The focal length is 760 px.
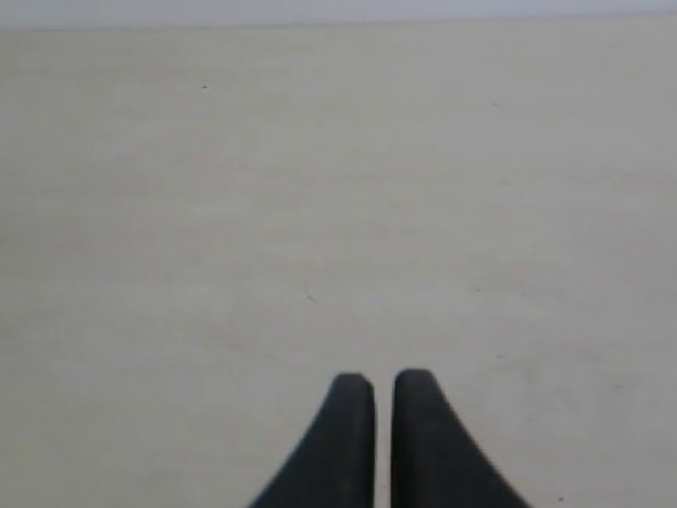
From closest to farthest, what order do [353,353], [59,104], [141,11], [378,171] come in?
[353,353], [378,171], [59,104], [141,11]

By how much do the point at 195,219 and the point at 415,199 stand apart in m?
0.134

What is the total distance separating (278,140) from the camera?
53.1 centimetres

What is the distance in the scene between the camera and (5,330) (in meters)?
0.412

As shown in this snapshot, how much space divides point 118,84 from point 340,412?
579 mm

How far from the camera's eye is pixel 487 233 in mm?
422

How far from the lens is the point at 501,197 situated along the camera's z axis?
44.6cm

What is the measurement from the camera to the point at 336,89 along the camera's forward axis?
0.579 m

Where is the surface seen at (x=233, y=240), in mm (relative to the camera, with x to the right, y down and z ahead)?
(-61, -8, 447)

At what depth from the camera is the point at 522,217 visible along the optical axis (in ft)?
1.408

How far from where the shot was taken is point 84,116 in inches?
23.31

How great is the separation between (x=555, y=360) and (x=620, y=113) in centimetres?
22.8

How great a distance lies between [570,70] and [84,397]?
40.1 cm

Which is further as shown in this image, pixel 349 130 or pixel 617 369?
pixel 349 130

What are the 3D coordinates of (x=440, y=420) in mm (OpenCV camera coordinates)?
(13, 21, 99)

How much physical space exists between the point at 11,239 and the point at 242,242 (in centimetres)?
14.4

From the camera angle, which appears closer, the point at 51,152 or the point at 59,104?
the point at 51,152

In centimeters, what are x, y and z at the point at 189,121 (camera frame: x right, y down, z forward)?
(-10.9, -9.8, 56.6)

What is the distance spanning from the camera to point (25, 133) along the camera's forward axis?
581 millimetres

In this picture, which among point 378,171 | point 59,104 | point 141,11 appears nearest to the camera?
point 378,171

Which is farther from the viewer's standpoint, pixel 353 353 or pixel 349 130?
pixel 349 130

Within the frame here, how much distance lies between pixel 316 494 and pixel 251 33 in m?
0.641

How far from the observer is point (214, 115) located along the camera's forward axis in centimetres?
57.0
